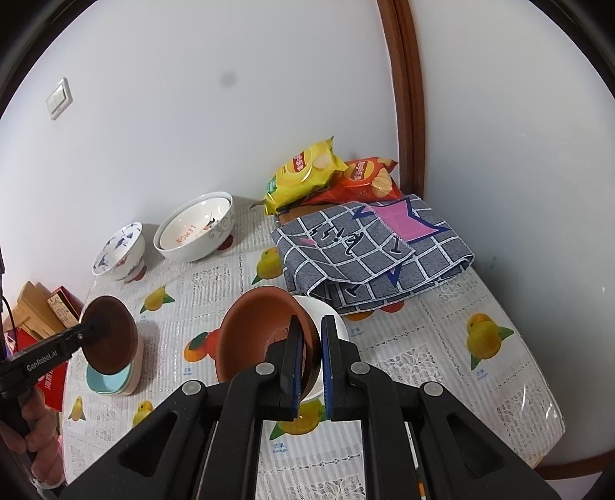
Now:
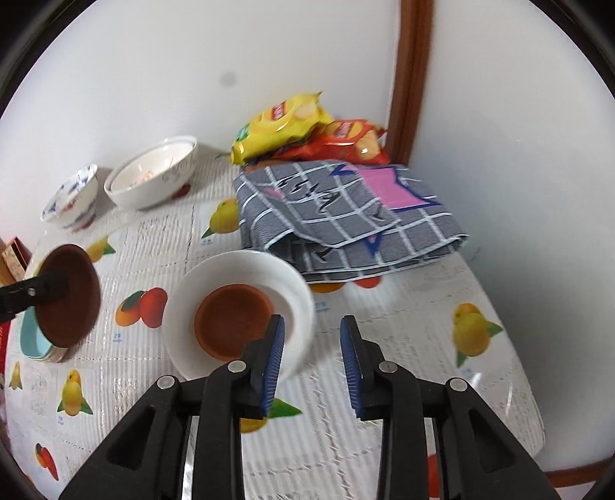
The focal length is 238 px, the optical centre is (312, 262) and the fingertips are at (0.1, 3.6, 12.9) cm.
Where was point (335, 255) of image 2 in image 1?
[363, 289]
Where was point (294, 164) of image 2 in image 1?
[321, 212]
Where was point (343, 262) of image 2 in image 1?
[370, 294]
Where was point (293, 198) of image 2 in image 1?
[324, 244]
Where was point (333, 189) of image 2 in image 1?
[356, 231]
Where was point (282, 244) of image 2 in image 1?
[320, 287]
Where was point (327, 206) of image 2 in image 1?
[353, 247]
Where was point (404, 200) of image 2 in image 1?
[418, 231]
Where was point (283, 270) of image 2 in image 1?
[323, 309]
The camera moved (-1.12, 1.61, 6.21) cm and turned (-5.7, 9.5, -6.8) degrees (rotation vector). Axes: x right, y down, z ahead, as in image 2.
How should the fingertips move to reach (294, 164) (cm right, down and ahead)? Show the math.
In image 1: (321, 212)
Lens distortion: too large to triangulate
Estimated depth ~ 32.1 cm
Right of the camera ~ -2.6 cm
Down from the camera ~ -14.1 cm
From the fingertips = (right, down, depth) - fingertips = (-2.6, -14.1, 32.1) - (0.1, 3.6, 12.9) = (-2.7, -17.7, 19.2) cm
Is that point where the fingertips would close? no
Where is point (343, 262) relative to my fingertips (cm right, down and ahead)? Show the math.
In image 1: (370, 294)
Lens distortion: too large to triangulate
Estimated depth ~ 24.6 cm
Right of the camera = (x - centre x) * depth / focal length = (343 - 312) * 24.6 / 238 = 3.2 cm
Down from the camera = (y - centre y) * depth / focal length = (262 - 262) * 24.6 / 238 = 0.0 cm
From the fingertips = (right, down, depth) - fingertips = (3.2, 0.0, 24.6) - (0.1, 3.6, 12.9) = (3.1, -3.6, 11.7) cm
Is that point where the fingertips would close? no
